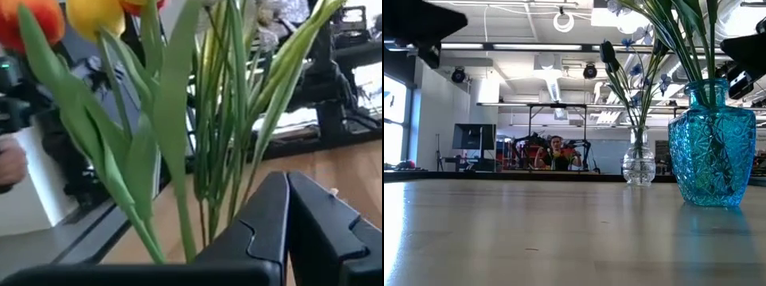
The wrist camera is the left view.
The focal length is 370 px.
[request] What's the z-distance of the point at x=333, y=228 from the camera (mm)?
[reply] 68 millimeters
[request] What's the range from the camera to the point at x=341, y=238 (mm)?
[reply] 64 millimeters
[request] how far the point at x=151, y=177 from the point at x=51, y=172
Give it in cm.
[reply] 347 centimeters
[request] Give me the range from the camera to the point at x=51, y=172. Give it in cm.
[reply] 348 centimeters
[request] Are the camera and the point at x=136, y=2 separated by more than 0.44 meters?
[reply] no
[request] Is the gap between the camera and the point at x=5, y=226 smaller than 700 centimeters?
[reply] yes
